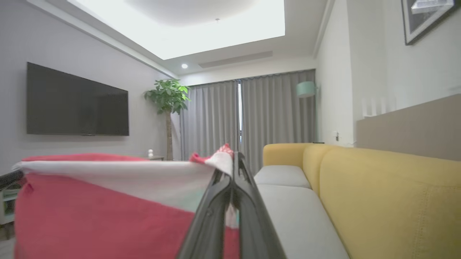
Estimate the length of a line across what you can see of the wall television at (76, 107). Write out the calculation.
True span ≈ 71.5 cm
Edges: (76, 135), (78, 76)
Span in pixels = sqrt((78 - 76)^2 + (135 - 76)^2) = 59 px
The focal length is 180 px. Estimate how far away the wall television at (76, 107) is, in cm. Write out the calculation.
Distance from the camera = focal length * true span / span in pixels = 180 * 71.5 / 59 = 218.1 cm
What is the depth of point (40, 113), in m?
1.716
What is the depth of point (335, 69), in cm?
200.2
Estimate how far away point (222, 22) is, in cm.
242.1
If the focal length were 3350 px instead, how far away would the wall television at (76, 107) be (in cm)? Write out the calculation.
Distance from the camera = focal length * true span / span in pixels = 3350 * 71.5 / 59 = 4059.7 cm
